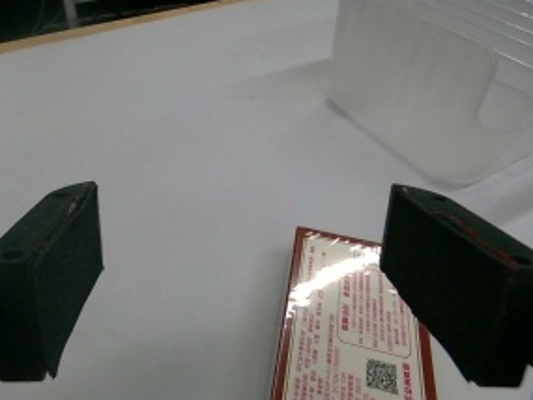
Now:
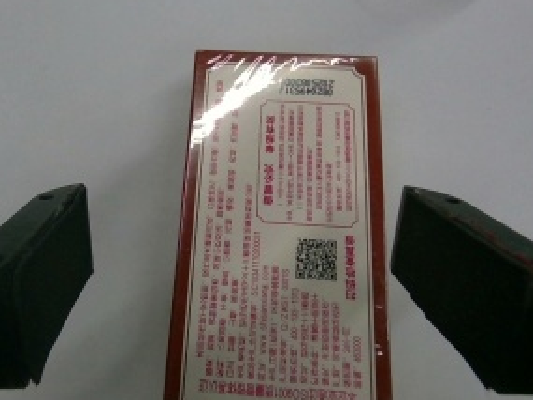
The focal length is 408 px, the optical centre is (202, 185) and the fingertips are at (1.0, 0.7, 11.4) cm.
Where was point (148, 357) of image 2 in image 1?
out of view
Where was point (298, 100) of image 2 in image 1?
[366, 267]
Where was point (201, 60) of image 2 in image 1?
[300, 233]
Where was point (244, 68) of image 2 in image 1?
[329, 242]
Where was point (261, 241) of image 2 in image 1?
[340, 354]
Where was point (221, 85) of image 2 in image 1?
[313, 249]
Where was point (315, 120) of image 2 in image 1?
[378, 282]
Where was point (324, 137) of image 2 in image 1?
[384, 293]
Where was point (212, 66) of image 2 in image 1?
[308, 237]
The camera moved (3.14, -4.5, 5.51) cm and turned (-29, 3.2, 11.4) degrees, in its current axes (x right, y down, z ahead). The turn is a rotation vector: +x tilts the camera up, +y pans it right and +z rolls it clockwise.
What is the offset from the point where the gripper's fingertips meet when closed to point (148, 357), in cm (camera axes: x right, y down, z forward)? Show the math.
In image 1: out of view, so can't triangulate
Estimated depth ≈ 13.2 cm
Right of the camera = (x - centre x) · depth / focal length = (148 - 202) · 13.2 / 408 = -1.7 cm
Down from the camera = (y - centre y) · depth / focal length = (357 - 185) · 13.2 / 408 = 5.6 cm
Offset = (right, down, depth) - fingertips = (-1.7, 5.6, 13.2) - (1.0, 0.7, 11.4) = (-2.7, 4.9, 1.8) cm
Between the fingers? no
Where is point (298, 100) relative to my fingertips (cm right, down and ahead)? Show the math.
In image 1: (366, 267)
Lens distortion: small
Corrected for the turn = (366, 267) rotated by (29, -3.2, -11.4) degrees = (339, 23)
Disparity in y = 23 - 100 = -77 px
Pixels from centre = 23 - 185 = -162 px
Depth = (focal length · move down - pixels from centre · move ahead) / disparity = (408 · (-4.5) - (-162) · 5.51) / (-77) = (-1836 - (-892.62)) / (-77) = -943.38 / (-77) = 12.3 cm
Right of the camera = (x - centre x) · depth / focal length = (298 - 202) · 12.3 / 408 = 2.9 cm
Down from the camera = (y - centre y) · depth / focal length = (100 - 185) · 12.3 / 408 = -2.6 cm
Offset = (right, down, depth) - fingertips = (2.9, -2.6, 12.3) - (1.0, 0.7, 11.4) = (1.9, -3.3, 0.9) cm
Between the fingers? no
